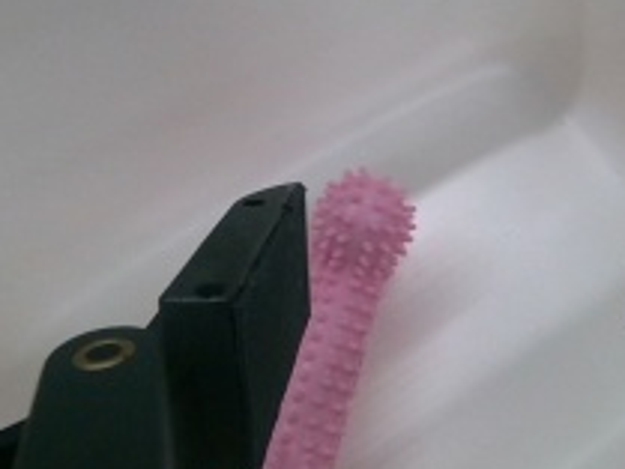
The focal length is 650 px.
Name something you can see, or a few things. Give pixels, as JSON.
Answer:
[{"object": "pink spiky chew stick", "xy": [330, 356]}]

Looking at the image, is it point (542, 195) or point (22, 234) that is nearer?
point (22, 234)

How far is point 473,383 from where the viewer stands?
22.3 cm

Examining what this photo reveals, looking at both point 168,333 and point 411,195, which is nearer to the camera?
point 168,333

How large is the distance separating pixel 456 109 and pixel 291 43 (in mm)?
80

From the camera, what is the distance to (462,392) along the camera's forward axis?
223 millimetres

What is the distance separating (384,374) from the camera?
0.228 metres

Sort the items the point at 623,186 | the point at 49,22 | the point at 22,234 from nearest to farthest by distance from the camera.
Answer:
the point at 49,22 → the point at 22,234 → the point at 623,186

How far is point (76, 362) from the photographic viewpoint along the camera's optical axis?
0.237 ft

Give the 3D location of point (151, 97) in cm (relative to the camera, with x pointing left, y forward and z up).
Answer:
(4.7, 20.0, 4.1)

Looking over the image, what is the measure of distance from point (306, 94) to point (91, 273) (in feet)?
0.327

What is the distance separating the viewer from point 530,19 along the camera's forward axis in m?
0.233

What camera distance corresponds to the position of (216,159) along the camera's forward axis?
240 mm

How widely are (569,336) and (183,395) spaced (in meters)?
0.181

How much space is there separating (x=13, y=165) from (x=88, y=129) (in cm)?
2.2

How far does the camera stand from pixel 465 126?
0.254 metres

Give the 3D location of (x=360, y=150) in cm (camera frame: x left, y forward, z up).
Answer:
(-2.0, 25.6, 3.3)

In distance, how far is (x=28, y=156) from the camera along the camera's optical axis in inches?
7.63
